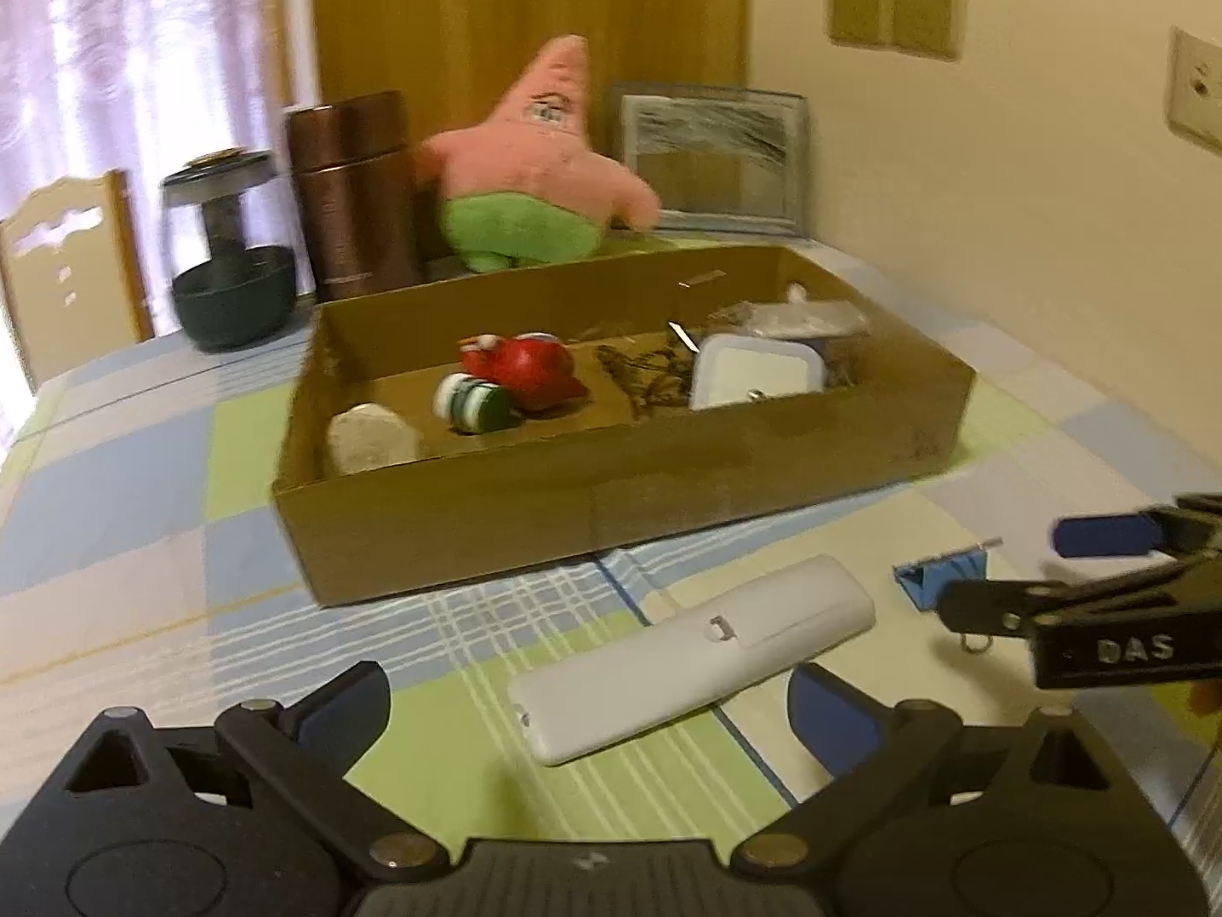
To get the red toy at (533, 366) sharp after focusing on the smooth white plastic remote at (576, 704), would the focus have to move closer in? Answer: No.
If the robot must leave behind whichever item appears nearer the bottom of the photo, which of the red toy at (533, 366) or the smooth white plastic remote at (576, 704) does it take? Answer: The red toy.
In top-left-origin pixel coordinates, is the y of the red toy at (533, 366) minus the y of the smooth white plastic remote at (576, 704) positive or negative? Answer: Negative.
